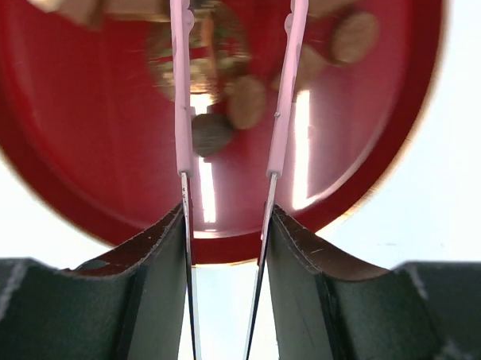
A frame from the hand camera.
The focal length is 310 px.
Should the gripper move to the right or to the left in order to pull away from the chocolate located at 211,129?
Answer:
right
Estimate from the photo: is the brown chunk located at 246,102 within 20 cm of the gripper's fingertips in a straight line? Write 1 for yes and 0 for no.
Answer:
1
